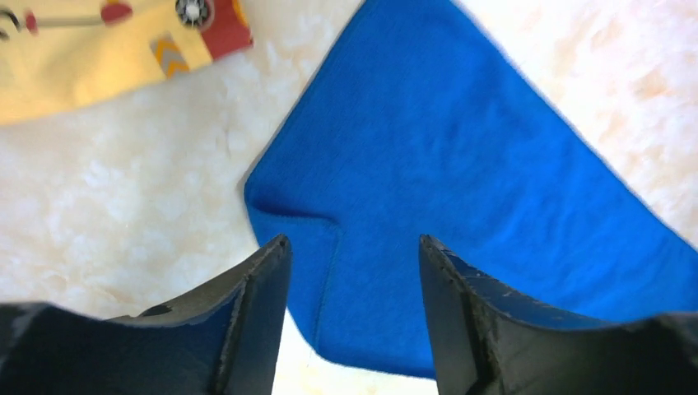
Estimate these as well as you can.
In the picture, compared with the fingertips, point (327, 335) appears lower.
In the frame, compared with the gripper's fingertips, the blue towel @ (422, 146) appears higher.
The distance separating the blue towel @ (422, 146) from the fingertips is 6.2in.
